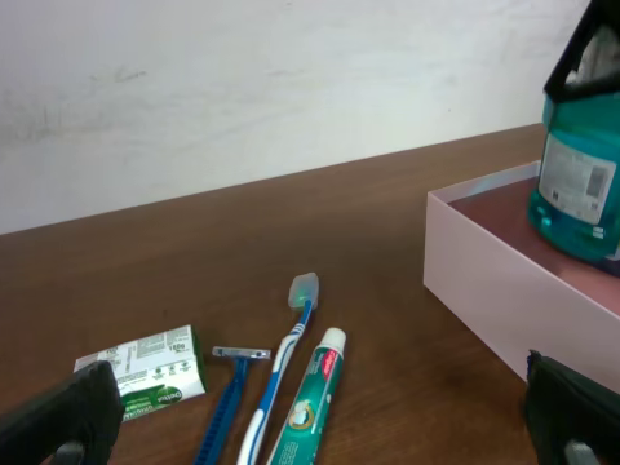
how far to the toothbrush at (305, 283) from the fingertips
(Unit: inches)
11.1 inches.
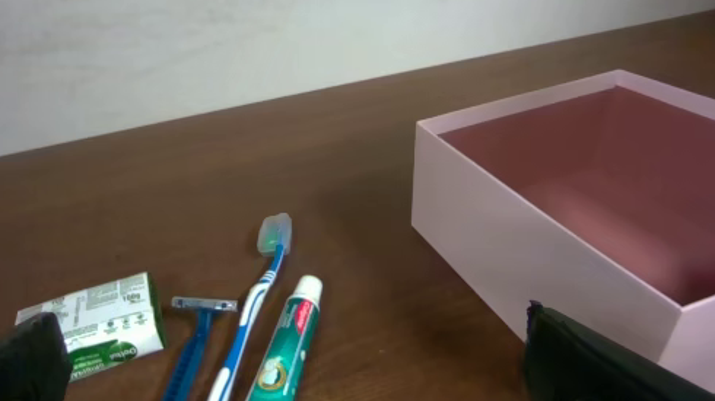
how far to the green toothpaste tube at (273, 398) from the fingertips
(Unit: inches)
6.9 inches.
